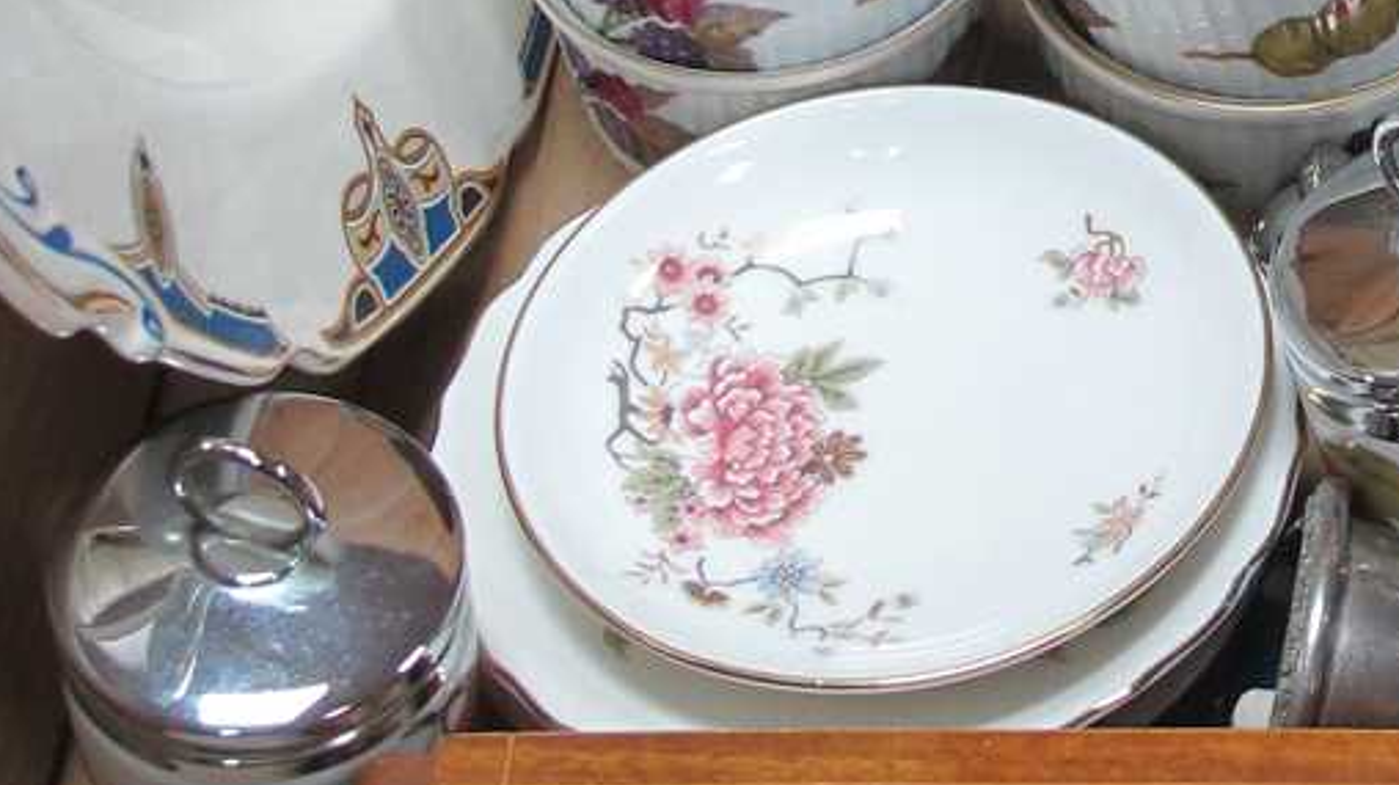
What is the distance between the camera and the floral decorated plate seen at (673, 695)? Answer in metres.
About 0.77 metres from the camera.
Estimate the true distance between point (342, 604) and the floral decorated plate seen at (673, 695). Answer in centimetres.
roughly 5 centimetres
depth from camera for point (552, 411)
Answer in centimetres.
Looks like 80 centimetres.
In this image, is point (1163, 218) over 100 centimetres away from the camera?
No
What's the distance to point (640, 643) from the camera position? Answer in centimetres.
The depth is 76 centimetres.
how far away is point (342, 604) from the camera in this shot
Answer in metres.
Estimated at 0.75 metres.
